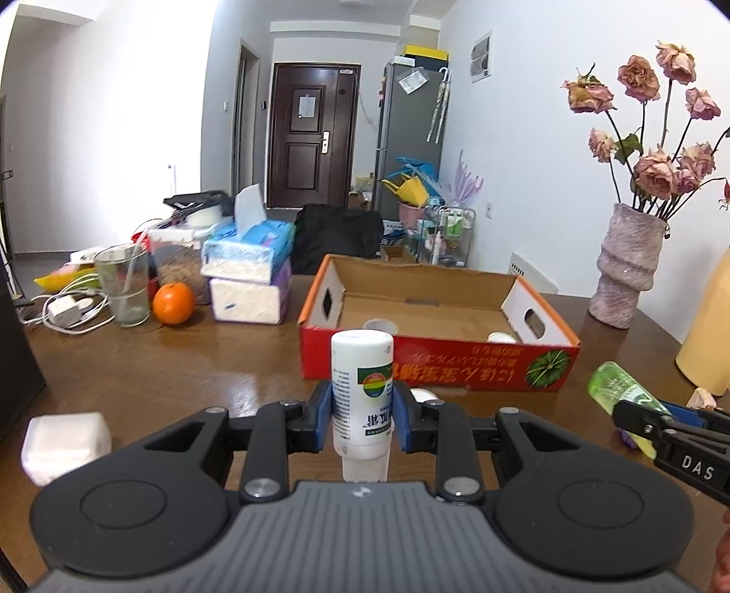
| camera depth of the spot at pixel <327, 226> | 1.8 meters |
| the spot at pixel <168, 303> distance to camera | 0.4 meters |
| proximity winner the spot at pixel <443, 97> vs the spot at pixel <303, 191> | The spot at pixel <443, 97> |
| real distance the spot at pixel <303, 191> to the spot at pixel <612, 193> | 4.2 meters |
| estimated 3D distance, the spot at pixel <443, 97> to the spot at pixel <254, 153> | 2.4 meters |
| viewer distance to the spot at pixel <461, 92> | 2.2 meters |
